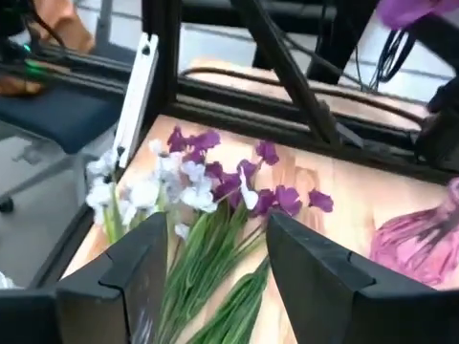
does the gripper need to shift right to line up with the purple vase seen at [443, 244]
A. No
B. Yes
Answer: B
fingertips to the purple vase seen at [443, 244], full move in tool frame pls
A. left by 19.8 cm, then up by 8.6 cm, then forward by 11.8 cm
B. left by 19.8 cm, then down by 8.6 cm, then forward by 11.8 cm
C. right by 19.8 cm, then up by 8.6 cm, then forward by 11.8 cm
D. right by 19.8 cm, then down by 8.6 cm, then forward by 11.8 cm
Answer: D
